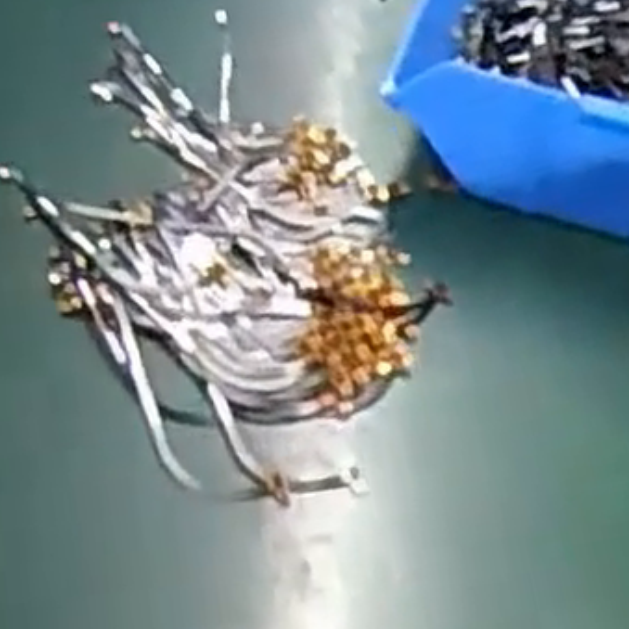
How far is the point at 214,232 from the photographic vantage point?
1.472 ft

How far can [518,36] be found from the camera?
458 mm

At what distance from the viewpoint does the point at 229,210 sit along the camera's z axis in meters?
0.45

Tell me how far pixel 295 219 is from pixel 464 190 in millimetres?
57

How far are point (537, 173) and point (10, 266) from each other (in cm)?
23.5

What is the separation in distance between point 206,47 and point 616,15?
0.15 meters

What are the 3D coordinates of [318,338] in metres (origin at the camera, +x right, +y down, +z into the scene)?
(0.001, 0.007, 0.425)

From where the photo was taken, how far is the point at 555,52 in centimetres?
44.8

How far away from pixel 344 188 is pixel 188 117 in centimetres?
6.1

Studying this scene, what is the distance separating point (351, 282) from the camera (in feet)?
1.44

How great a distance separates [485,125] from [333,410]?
0.10m

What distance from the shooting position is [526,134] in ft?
1.39

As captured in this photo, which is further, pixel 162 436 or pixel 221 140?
pixel 221 140

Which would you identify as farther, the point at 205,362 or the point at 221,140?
the point at 221,140

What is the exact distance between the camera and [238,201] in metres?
0.46

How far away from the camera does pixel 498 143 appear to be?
432 millimetres

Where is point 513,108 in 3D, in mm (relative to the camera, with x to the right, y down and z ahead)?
(60, -62, 415)

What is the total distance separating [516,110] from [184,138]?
4.65 inches

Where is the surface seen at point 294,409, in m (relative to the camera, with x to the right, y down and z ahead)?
(-0.006, 0.028, 0.418)

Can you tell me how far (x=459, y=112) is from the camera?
1.400ft
